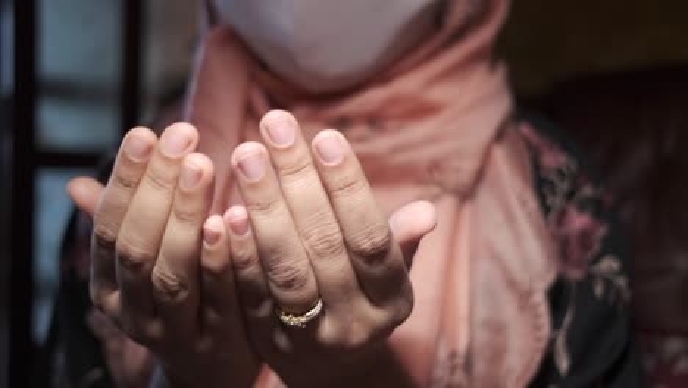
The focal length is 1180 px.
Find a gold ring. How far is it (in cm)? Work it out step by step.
Position in the image: (299, 318)
Edge pixels: (280, 319), (321, 310)
Apparent span = sqrt((321 - 280)^2 + (319 - 310)^2) = 42 px
Actual span ≈ 1.9 cm
Distance from the camera = focal length * actual span / apparent span = 1180 * 1.9 / 42 = 53.4 cm
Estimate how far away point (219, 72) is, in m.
0.693
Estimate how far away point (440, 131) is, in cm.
70.7
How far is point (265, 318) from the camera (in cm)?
54.7
